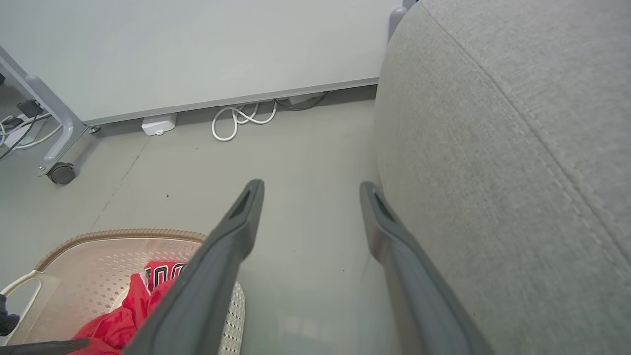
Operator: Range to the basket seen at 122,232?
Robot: 33cm
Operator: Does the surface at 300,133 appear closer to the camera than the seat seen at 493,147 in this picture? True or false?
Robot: false
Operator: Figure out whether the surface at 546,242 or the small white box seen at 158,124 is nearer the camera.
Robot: the surface at 546,242
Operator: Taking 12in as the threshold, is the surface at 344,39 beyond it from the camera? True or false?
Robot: true
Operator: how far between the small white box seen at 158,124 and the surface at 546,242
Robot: 89cm
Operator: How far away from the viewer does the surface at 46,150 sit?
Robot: 80cm
